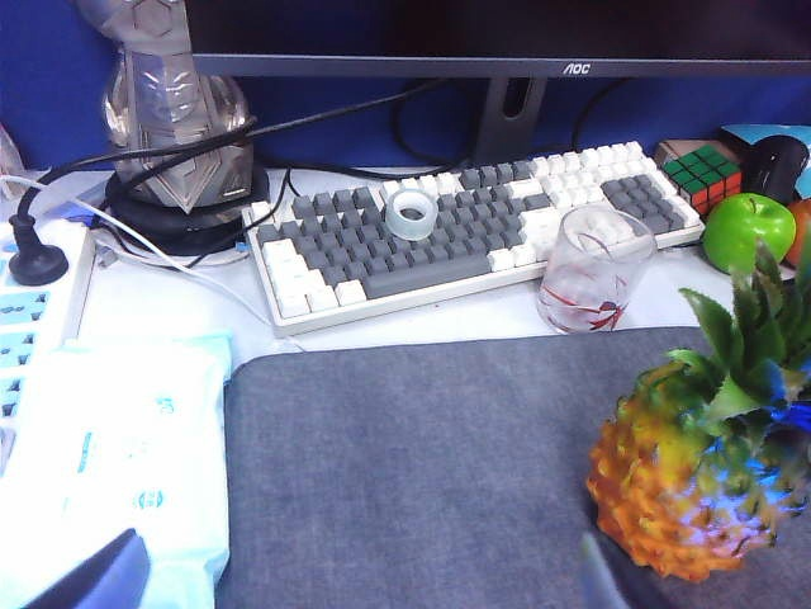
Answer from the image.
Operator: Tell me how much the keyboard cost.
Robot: Can't tell from the photo.
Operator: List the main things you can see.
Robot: Monitor, keyboard, tape roll, glass, pineapple, green apple, puzzle cube, power strip, white packet, gray mat
Operator: distance gripper fingertips→the tape roll at pixel 412,213?
Robot: 44.7 cm
Operator: How far do I need to slide sideways to line up with the pineapple at pixel 672,496?
Robot: 13.6 cm right
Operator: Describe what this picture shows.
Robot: A cluttered white desk holds a keyboard beneath an AOC monitor, with a pineapple on a gray mat and various other items around it.
